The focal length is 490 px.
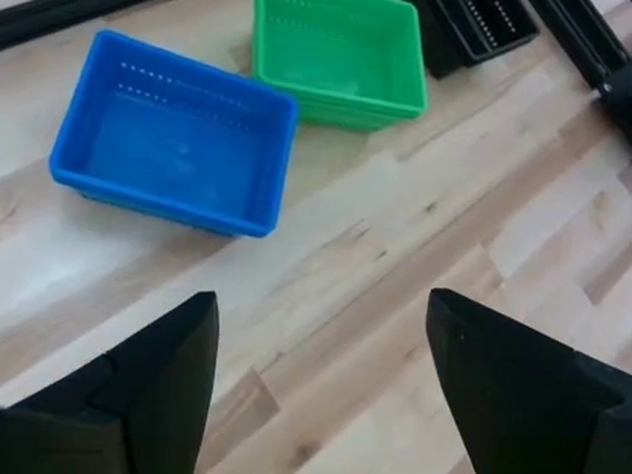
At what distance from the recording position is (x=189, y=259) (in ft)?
1.281

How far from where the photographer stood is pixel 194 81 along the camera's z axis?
1.231ft

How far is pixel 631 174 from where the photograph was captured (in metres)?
0.650

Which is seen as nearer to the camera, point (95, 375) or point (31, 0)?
point (95, 375)

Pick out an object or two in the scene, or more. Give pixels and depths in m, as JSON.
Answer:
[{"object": "green basket", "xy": [337, 41], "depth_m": 0.487}, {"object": "blue basket", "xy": [172, 154], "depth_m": 0.394}]

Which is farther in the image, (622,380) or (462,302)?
(462,302)

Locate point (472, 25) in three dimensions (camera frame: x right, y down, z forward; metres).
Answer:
(0.170, -0.232, 0.548)

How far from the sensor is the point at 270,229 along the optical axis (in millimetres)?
345

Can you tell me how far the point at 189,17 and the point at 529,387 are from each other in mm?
464

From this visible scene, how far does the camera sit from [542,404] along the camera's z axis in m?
0.069

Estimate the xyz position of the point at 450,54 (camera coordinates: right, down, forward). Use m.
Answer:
(0.134, -0.185, 0.506)

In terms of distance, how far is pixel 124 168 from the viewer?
375mm

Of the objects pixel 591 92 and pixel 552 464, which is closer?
pixel 552 464

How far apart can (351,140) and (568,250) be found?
0.280m

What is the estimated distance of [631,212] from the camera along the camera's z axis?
629 mm

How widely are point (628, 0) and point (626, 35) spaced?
0.244 feet

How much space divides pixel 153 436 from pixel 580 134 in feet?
2.231

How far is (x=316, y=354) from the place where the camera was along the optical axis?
16.33 inches
